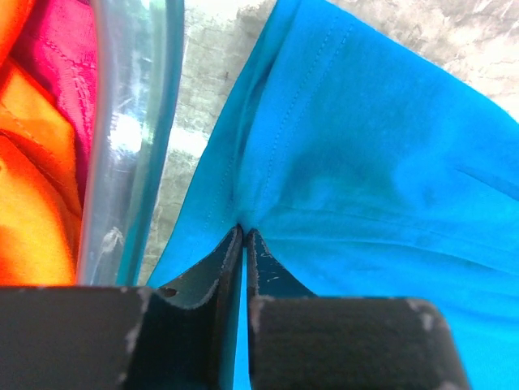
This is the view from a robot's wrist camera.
[request] Should the operator aim the camera further left or right to push the teal cloth at (371, 168) out of the frame sooner?
1) right 2) left
[reply] 2
[request] Is the pixel column number of the teal cloth at (371, 168) lower than that of the image's centre column?
1) yes 2) no
[reply] 2
